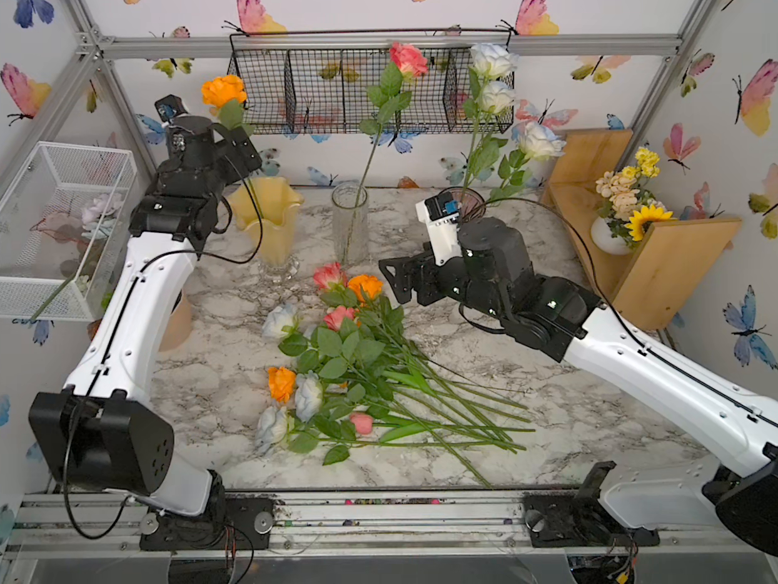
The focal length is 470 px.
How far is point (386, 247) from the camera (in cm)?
111.4
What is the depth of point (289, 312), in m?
0.909
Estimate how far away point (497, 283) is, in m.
0.547
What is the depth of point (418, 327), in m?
0.981
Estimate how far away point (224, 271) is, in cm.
107.1
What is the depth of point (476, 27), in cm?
95.2
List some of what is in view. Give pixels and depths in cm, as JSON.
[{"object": "pink rose lower small", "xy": [364, 424], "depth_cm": 83.3}, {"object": "orange rose", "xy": [282, 380], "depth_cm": 86.0}, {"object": "white rose", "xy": [308, 394], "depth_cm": 83.5}, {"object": "white rose", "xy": [270, 427], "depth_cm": 79.6}, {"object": "clear ribbed glass vase", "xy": [349, 201], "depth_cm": 98.2}, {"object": "sunflower bouquet in white vase", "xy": [620, 196], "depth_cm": 88.5}]
